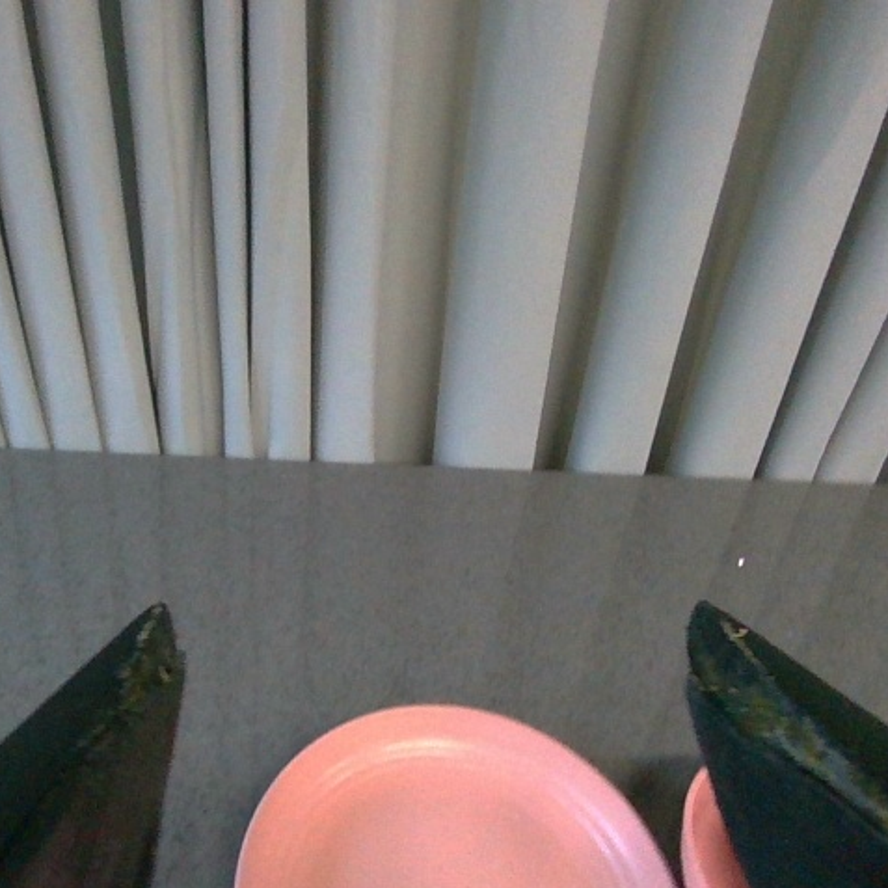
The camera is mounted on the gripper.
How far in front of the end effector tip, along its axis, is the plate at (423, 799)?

The plate at (423, 799): 16.5 cm.

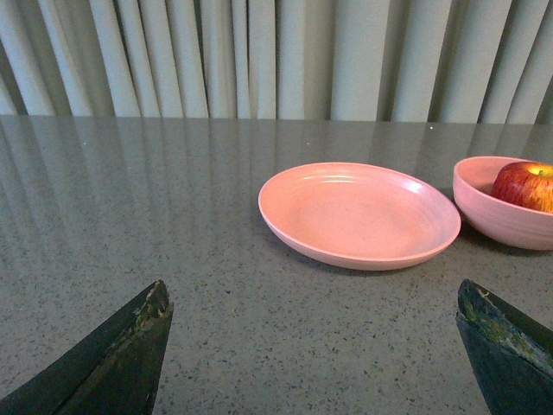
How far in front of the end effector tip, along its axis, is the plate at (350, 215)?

The plate at (350, 215): 23.2 cm.

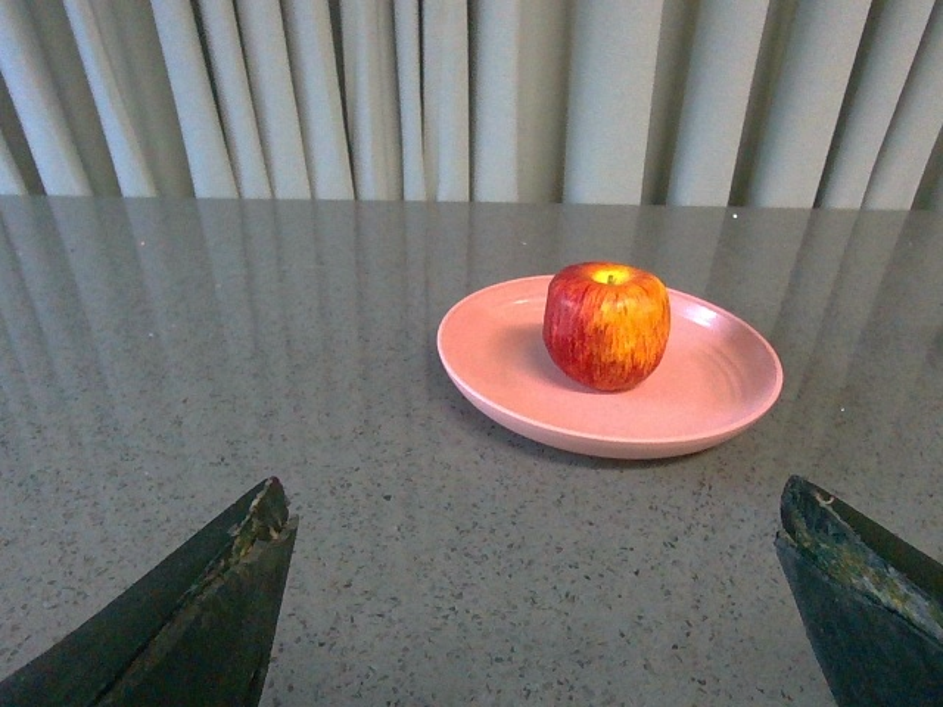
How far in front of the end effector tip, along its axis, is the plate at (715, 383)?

The plate at (715, 383): 20.9 cm.

